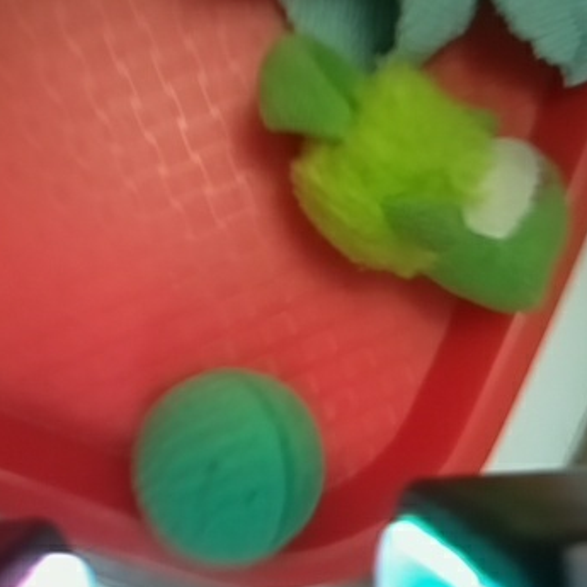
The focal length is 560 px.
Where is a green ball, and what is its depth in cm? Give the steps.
Position in the image: (227, 448)
Endpoints: (227, 370), (227, 565)
Apparent size = 565 - 370 = 195 px
Actual size: about 4.2 cm
Depth = focal length * actual size / apparent size = 560 * 4.2 / 195 = 12.1 cm
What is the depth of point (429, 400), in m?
0.147
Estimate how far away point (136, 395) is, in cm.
13.9
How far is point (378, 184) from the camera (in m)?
0.109
